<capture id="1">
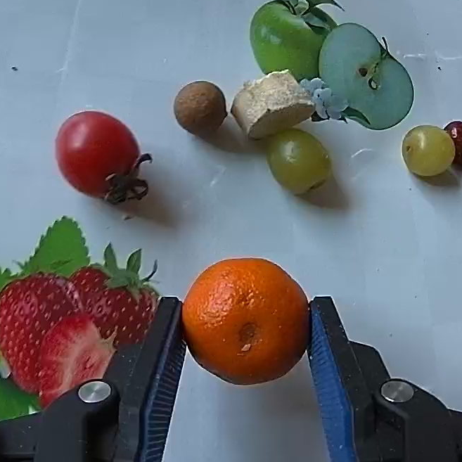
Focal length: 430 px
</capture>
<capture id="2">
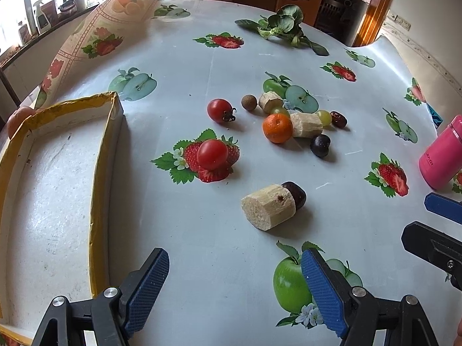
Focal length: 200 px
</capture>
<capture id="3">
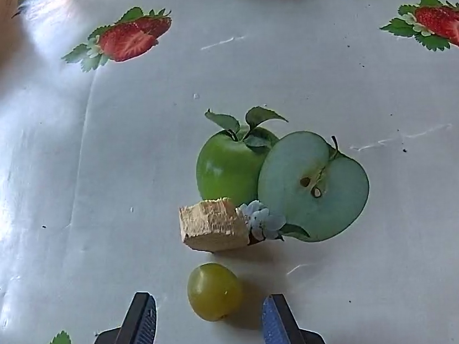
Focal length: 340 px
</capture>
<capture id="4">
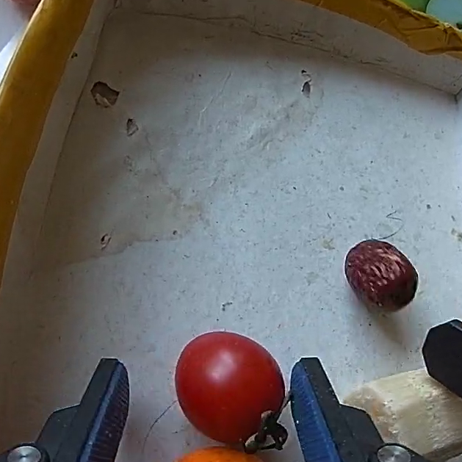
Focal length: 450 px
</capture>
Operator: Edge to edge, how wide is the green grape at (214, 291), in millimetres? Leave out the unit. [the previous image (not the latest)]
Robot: 25
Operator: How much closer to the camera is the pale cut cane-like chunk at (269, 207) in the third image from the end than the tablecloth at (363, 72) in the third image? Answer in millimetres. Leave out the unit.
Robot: 30
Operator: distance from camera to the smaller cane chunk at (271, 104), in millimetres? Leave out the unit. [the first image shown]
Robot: 160
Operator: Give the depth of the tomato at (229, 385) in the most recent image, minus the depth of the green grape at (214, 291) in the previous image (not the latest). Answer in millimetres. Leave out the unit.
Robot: -28
